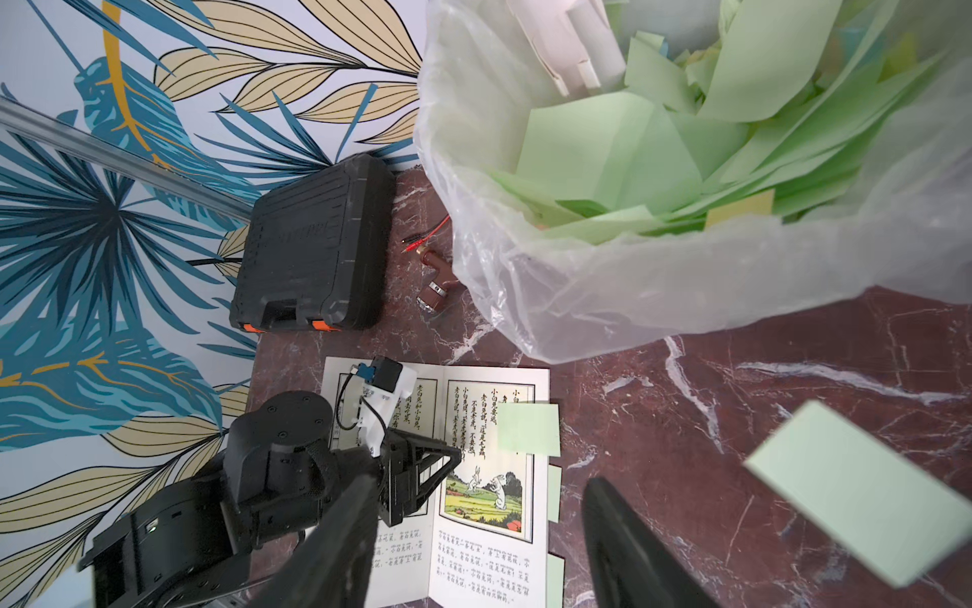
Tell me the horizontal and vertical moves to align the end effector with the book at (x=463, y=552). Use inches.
0.8 in left, 13.9 in down
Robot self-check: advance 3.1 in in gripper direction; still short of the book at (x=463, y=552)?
yes
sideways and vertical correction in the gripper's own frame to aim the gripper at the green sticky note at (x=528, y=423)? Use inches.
2.2 in right, 8.5 in down
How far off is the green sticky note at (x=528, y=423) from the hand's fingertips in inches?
12.9 in
